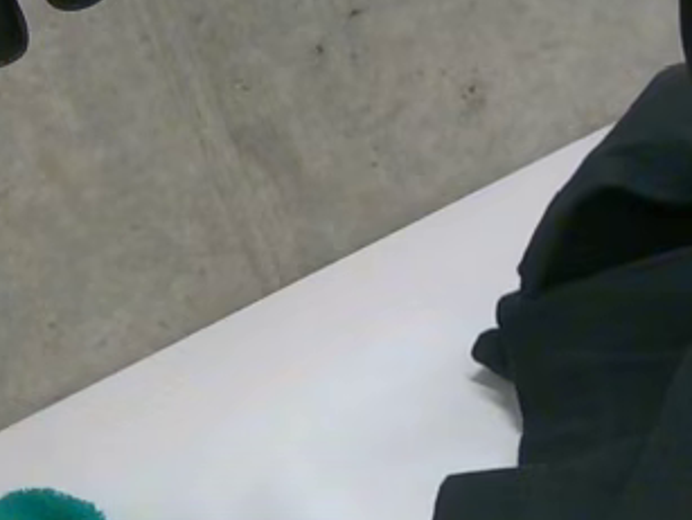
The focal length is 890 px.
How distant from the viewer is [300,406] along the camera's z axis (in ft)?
1.442

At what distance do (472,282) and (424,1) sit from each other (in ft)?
0.904

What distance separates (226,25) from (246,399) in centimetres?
28.6

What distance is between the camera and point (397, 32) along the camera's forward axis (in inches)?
26.87

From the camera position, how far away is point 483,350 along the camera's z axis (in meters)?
0.401

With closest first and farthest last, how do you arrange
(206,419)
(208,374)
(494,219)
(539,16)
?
(206,419), (208,374), (494,219), (539,16)

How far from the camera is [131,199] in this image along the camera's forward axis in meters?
0.611

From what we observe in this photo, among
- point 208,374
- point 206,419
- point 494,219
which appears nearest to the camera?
point 206,419

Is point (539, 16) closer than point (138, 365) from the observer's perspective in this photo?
No

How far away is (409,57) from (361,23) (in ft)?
0.156

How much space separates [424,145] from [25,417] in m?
0.359

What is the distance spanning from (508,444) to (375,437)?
6.5 centimetres

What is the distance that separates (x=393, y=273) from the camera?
0.600 m

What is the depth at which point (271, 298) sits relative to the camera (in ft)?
2.136

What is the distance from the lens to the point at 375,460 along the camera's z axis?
1.192ft

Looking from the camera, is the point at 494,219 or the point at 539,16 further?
the point at 539,16

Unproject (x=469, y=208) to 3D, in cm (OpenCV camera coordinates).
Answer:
(9.6, -4.0, 68.8)

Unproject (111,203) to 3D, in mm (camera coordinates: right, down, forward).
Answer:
(-161, -39, 606)

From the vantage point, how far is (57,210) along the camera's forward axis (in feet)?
1.941

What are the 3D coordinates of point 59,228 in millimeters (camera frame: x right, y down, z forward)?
(-193, -21, 593)

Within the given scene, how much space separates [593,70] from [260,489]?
0.534 metres

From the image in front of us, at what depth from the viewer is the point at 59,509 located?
13.42 inches

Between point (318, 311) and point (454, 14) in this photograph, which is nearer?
point (318, 311)
